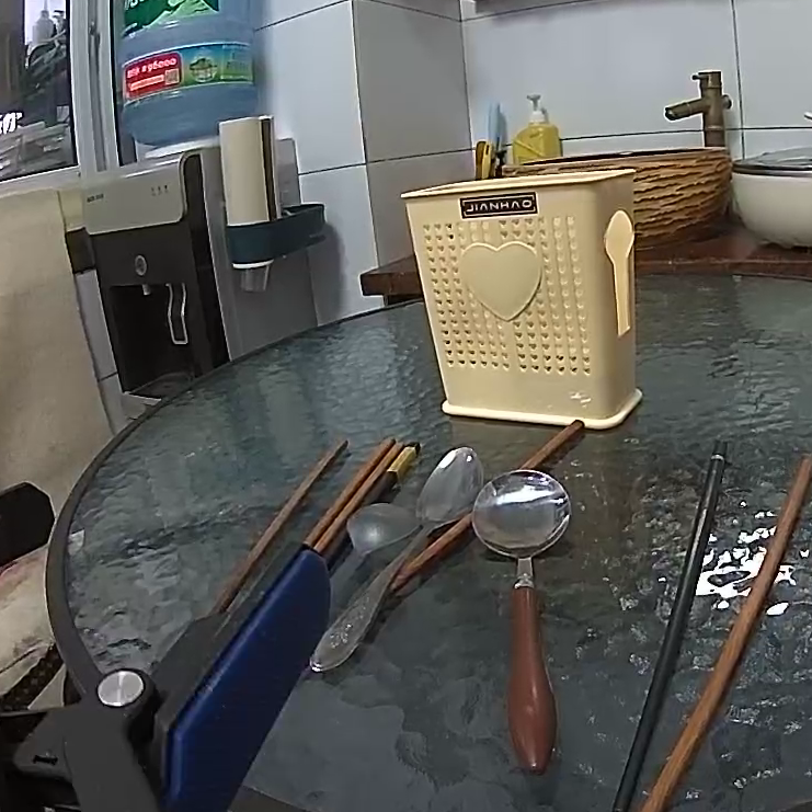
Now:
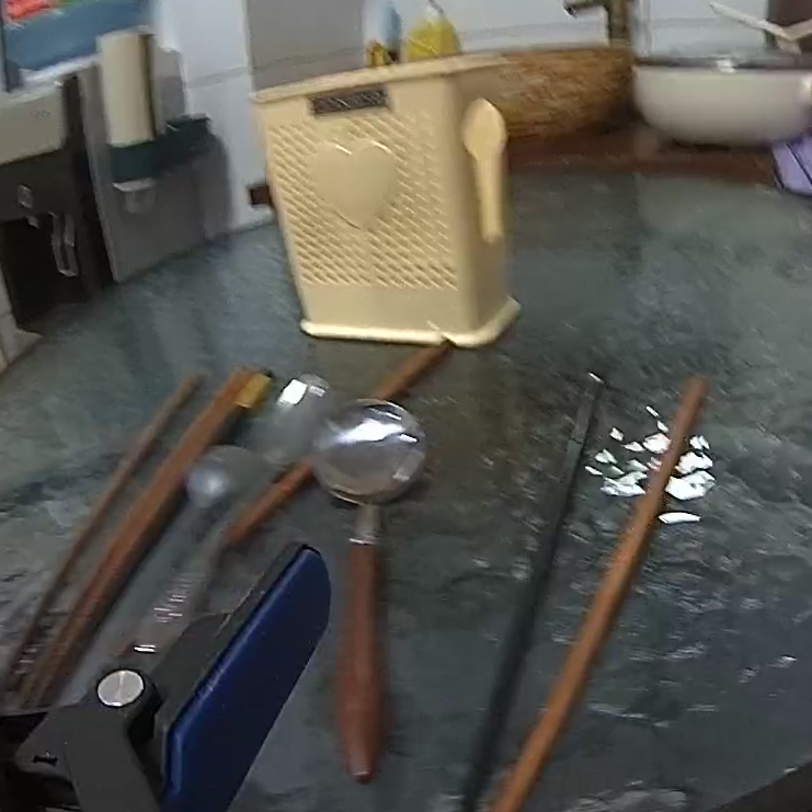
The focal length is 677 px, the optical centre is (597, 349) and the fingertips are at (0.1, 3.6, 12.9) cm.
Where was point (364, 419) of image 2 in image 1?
[519, 484]
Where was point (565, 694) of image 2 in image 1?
[706, 708]
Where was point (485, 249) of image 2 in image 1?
[618, 342]
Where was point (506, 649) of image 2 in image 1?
[654, 672]
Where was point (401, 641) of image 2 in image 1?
[560, 666]
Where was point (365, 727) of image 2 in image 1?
[538, 730]
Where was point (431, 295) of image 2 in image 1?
[567, 382]
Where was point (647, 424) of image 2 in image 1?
[765, 496]
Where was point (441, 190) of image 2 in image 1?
[581, 287]
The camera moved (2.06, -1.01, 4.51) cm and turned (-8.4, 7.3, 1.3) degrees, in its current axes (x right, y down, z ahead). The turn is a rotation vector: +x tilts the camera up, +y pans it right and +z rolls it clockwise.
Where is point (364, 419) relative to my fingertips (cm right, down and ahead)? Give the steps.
Match in image 1: (519, 484)
Lens distortion: too large to triangulate
Estimated depth ≈ 26.9 cm
Right of the camera ≈ -9.7 cm
Down from the camera ≈ 2.9 cm
From the fingertips = (right, down, depth) - fingertips = (-9.7, 2.9, 26.9) - (0.1, 3.6, 12.9) = (-9.8, -0.7, 14.0) cm
Is that point where the fingertips would close? no
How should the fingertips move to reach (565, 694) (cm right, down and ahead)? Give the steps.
Match in image 1: (706, 708)
Lens distortion: too large to triangulate
Estimated depth ≈ 16.9 cm
Right of the camera ≈ -0.9 cm
Down from the camera ≈ 9.5 cm
From the fingertips = (right, down, depth) - fingertips = (-0.9, 9.5, 16.9) - (0.1, 3.6, 12.9) = (-1.0, 5.9, 4.0) cm
Is that point where the fingertips would close? no
